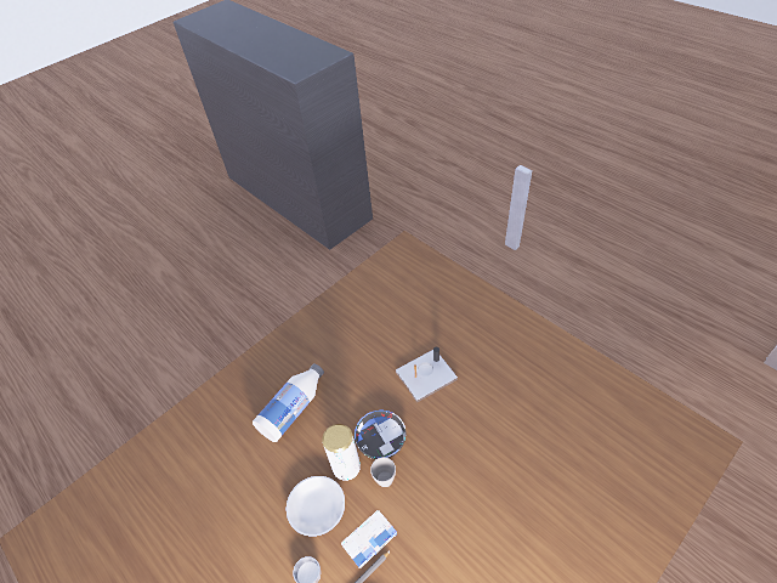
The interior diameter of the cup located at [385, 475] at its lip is 4.3 centimetres.
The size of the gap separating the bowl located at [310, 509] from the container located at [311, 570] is 3.4 centimetres.
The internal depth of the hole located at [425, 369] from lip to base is 0.7 centimetres.
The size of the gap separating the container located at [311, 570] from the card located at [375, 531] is 5.0 centimetres.
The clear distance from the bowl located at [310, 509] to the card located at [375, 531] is 3.0 centimetres.
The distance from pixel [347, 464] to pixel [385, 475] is 9.2 centimetres.
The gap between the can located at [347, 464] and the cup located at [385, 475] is 2.9 centimetres.
